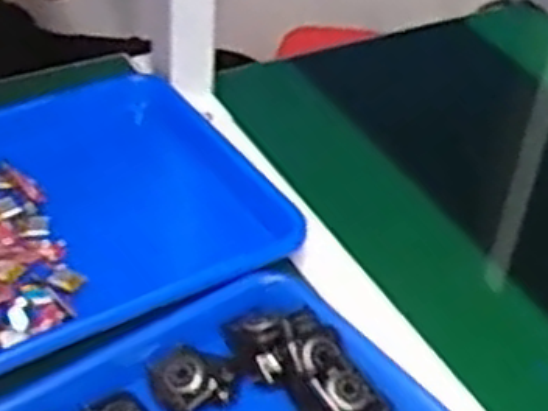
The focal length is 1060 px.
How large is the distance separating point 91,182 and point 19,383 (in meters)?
0.235

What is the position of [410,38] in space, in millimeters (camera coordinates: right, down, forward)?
(133, -164, 1030)

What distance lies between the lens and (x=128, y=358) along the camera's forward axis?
0.667 metres

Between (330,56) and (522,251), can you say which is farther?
(522,251)

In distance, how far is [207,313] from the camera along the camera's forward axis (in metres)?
0.700

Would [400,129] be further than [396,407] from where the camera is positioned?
Yes

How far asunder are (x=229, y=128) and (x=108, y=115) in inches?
4.04

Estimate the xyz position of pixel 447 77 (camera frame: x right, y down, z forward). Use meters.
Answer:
(0.180, -0.133, 1.095)

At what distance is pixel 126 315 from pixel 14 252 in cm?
10.9

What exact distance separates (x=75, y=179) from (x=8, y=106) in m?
0.082

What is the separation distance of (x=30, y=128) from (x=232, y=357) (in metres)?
0.286

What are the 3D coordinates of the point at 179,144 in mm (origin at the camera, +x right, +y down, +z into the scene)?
(-76, -50, 854)

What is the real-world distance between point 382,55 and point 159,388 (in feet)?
1.587

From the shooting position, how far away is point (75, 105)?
857 mm

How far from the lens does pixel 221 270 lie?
719 mm

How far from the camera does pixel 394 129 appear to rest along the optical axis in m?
1.144

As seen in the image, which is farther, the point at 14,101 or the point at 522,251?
the point at 522,251

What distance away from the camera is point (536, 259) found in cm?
126.0

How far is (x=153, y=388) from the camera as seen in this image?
67.0 centimetres

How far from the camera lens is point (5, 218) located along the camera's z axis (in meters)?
0.763

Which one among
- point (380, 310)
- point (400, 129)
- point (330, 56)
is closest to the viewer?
point (380, 310)

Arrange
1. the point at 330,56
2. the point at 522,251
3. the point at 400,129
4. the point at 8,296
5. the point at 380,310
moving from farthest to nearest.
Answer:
1. the point at 522,251
2. the point at 400,129
3. the point at 330,56
4. the point at 380,310
5. the point at 8,296

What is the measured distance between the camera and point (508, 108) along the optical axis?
3.870ft
